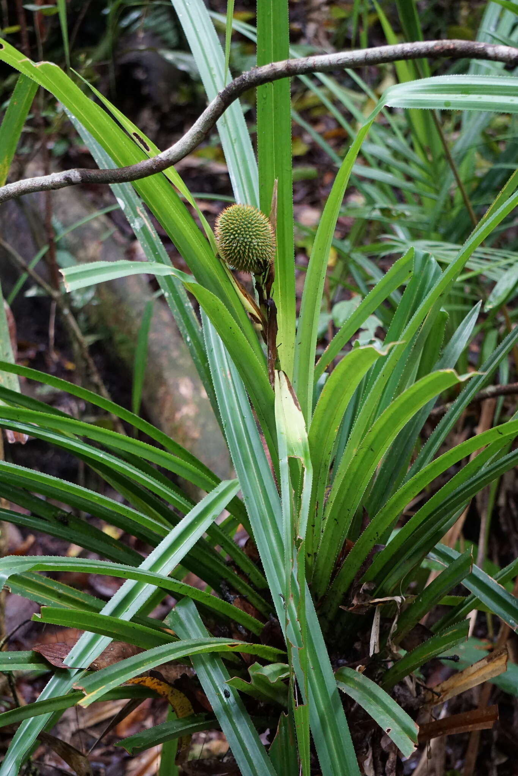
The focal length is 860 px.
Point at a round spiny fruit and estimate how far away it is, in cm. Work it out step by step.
Pixel: (245, 238)
Endpoints: (230, 206), (262, 271)
Apparent span = sqrt((262 - 230)**2 + (271 - 206)**2) = 72 px
Actual span ~ 6.2 cm
Distance from the camera = focal length * actual span / apparent span = 860 * 6.2 / 72 = 74.1 cm
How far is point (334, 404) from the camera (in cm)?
67.2
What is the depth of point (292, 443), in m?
0.633
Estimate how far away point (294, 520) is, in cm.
62.4
